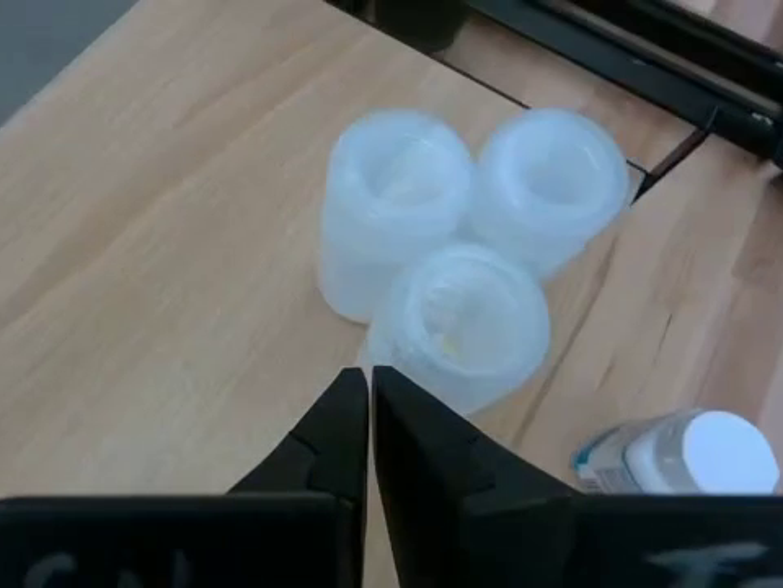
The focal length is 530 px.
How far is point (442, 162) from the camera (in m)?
0.114
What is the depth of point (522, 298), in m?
0.111
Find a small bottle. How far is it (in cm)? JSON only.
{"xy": [695, 451], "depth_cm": 21.5}
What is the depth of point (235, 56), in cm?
19.3
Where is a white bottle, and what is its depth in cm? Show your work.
Location: (402, 160)
Edges: (324, 207), (456, 226)
Apparent size = √((456 - 324)² + (226 - 207)²) = 133 px
Actual size ≈ 3.0 cm
Distance = focal length · actual size / apparent size = 530 · 3.0 / 133 = 12.0 cm
